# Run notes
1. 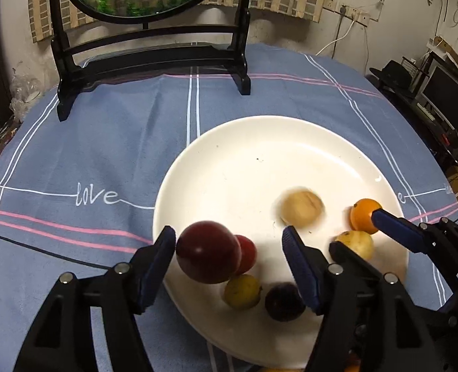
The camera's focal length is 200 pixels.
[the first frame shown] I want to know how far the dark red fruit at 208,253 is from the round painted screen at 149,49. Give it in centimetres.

36.5 centimetres

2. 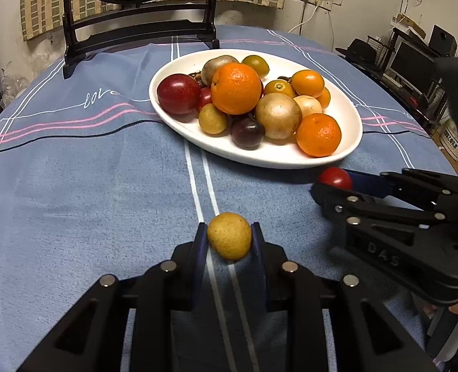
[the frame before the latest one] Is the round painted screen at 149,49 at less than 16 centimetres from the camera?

no

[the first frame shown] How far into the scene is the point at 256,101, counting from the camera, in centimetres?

31.5 centimetres

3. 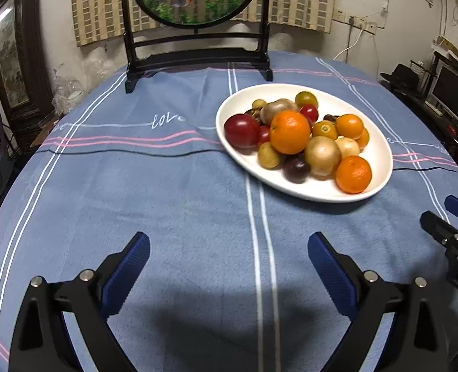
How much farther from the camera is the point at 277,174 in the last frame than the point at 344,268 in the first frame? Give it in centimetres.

15.3 centimetres

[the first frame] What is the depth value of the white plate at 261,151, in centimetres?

22.9 centimetres

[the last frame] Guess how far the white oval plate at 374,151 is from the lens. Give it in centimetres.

24.5 centimetres

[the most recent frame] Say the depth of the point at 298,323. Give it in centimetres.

13.1 centimetres

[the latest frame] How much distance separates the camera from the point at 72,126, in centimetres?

28.7 centimetres

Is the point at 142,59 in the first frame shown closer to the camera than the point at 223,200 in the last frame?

no

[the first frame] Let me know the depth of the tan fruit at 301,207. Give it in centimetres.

16.5 centimetres

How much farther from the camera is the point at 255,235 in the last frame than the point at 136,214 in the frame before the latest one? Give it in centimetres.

4.7 centimetres

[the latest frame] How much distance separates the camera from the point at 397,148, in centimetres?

26.7 centimetres

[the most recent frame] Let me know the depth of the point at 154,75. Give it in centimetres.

45.3 centimetres

